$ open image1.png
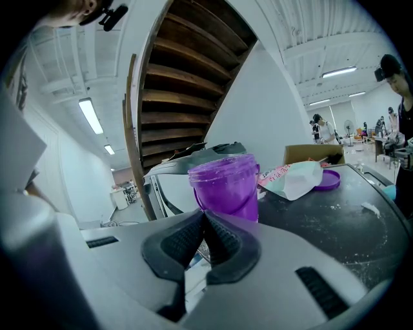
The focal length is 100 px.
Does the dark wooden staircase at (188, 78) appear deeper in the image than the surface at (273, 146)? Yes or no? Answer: no
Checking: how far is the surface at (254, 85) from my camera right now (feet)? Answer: 3.6 feet
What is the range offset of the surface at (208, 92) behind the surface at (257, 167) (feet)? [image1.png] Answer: 3.5 feet
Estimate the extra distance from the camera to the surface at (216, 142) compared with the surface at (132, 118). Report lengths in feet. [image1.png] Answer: 1.9 feet
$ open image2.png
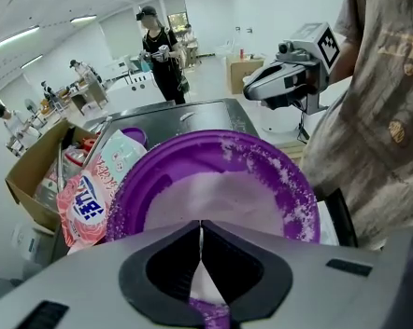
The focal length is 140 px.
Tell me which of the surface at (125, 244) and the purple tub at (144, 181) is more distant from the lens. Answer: the purple tub at (144, 181)
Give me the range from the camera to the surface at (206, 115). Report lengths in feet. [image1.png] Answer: 5.6 feet
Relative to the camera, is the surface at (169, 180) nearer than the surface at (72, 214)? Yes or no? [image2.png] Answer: yes
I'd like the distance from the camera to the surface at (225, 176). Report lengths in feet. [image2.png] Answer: 0.5 feet
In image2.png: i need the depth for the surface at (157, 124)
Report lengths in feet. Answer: 1.4 feet
